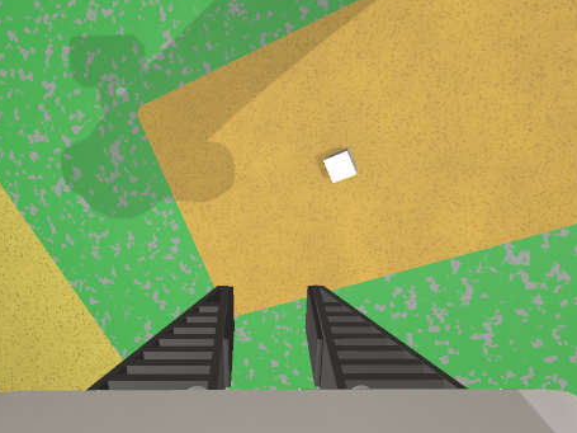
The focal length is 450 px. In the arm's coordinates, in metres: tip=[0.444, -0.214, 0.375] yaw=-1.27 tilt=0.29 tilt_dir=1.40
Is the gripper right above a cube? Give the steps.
Cube: at (340, 165)
Going straight down, the gripper lands at: (337, 163)
Offset right in the image ≈ 0.003 m
Offset up in the image ≈ -0.003 m
Image right, in the arm's axes = (cos(yaw), sin(yaw)) = (cos(-1.27), sin(-1.27)) = (0.296, -0.955)
Image up, in the arm's axes = (-sin(yaw), cos(yaw)) = (0.955, 0.296)
Move = offset right × image right + offset up × image up = 0.003 × (0.296, -0.955) + (-0.003) × (0.955, 0.296) = (-0.002, -0.004) m
Target = tip + move = (0.444, -0.214) + (-0.002, -0.004) = (0.442, -0.218) m
Length of the move = √((-0.002)² + (-0.004)²) = 0.004 m
Lined up (within 0.02 m)? 0.004 < 0.02, so yes
